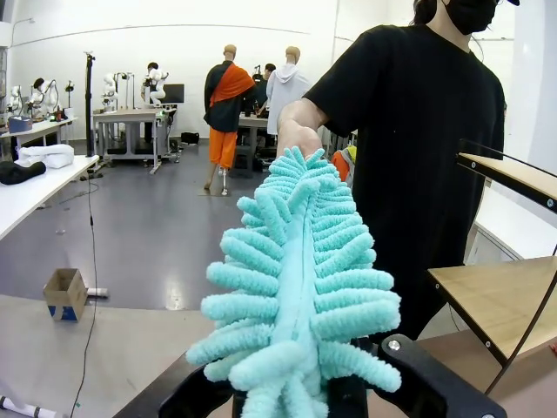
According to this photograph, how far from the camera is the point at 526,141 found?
147.3 centimetres

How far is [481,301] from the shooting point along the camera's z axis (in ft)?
1.20

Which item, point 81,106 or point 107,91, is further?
point 81,106

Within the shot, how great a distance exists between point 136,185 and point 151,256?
5.772ft

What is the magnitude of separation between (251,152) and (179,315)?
302.4 centimetres

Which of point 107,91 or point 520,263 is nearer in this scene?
point 520,263

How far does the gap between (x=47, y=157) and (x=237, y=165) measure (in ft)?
11.32

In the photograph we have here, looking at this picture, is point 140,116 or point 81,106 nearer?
point 140,116

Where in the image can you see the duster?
[295,287]

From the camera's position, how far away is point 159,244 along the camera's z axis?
2438 mm

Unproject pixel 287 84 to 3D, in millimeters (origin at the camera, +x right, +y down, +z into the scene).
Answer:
(24, -1381, 2896)

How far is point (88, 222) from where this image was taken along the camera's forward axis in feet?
8.66

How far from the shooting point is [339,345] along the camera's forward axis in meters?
0.08

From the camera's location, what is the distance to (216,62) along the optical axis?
4.97 m

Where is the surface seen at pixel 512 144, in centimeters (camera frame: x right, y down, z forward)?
(144.3, -51.4, 159.1)

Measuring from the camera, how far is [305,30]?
4.95 metres

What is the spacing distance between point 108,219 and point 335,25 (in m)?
5.04

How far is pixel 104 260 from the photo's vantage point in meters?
2.12
